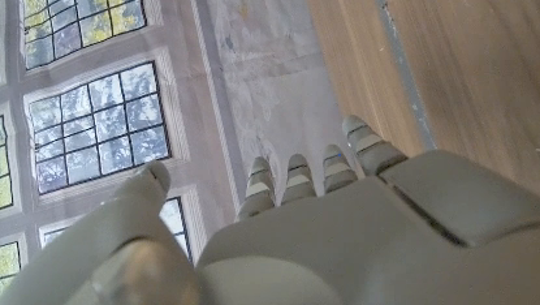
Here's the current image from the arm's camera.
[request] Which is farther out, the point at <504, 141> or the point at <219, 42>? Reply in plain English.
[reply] Of the point at <504, 141> and the point at <219, 42>, the camera is farther from the point at <219, 42>.
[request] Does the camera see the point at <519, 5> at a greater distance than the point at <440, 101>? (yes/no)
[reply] no
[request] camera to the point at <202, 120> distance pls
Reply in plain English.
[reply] The camera depth at the point at <202, 120> is 50.7 cm.
